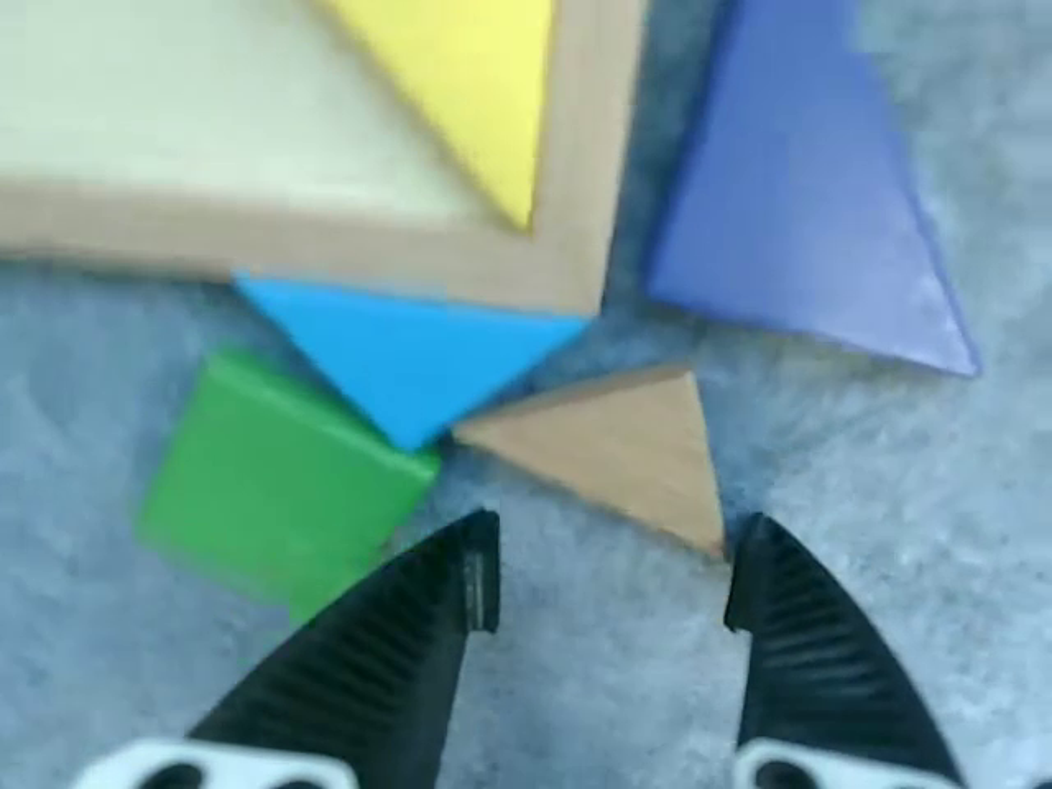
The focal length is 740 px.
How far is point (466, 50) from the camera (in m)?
0.09
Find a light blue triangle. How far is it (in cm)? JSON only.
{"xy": [403, 352], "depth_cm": 10.5}
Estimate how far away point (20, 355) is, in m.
0.11
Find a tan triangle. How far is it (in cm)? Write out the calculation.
Pixel: (617, 446)
Endpoints: (585, 498), (642, 371)
Apparent size = √((642 − 585)² + (498 − 371)²) = 139 px
Real size ≈ 2.1 cm
Depth = focal length × real size ÷ apparent size = 740 × 2.1 ÷ 139 = 11.2 cm
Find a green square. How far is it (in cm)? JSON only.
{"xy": [281, 484], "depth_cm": 11.6}
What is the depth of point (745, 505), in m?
0.12
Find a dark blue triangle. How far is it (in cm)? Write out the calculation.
Pixel: (806, 216)
Endpoints: (806, 333), (869, 62)
Apparent size = √((869 − 806)² + (333 − 62)²) = 278 px
Real size ≈ 3.4 cm
Depth = focal length × real size ÷ apparent size = 740 × 3.4 ÷ 278 = 9.1 cm
